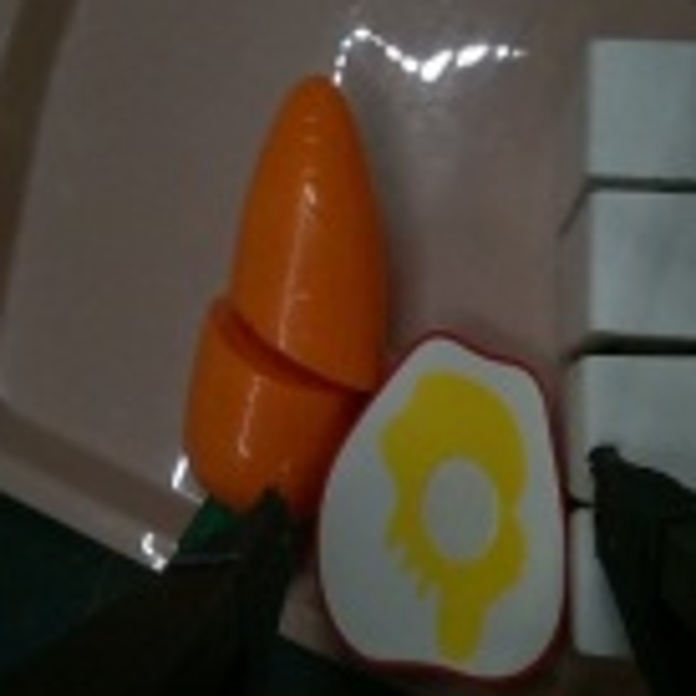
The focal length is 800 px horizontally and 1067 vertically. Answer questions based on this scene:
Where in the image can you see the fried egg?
[444, 500]

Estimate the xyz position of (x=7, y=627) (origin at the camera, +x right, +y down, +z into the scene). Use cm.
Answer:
(-7.6, 4.7, 18.2)

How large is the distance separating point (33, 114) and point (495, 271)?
0.350 ft

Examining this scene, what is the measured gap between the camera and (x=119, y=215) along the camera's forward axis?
18.4 centimetres

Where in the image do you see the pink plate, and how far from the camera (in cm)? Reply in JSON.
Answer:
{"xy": [124, 53], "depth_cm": 18.6}

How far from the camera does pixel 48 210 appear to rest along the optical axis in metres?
0.186

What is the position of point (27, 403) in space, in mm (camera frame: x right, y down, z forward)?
(-71, 10, 184)

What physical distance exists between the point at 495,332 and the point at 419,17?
0.055 meters

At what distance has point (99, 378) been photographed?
0.599 ft

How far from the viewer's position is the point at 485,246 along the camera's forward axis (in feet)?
0.567

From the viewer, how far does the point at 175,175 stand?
183 millimetres

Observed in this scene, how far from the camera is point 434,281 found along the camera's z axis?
174 millimetres

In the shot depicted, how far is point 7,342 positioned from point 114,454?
0.102 ft

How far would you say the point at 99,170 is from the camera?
0.185m

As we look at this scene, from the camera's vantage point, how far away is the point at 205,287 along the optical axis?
18.1 centimetres
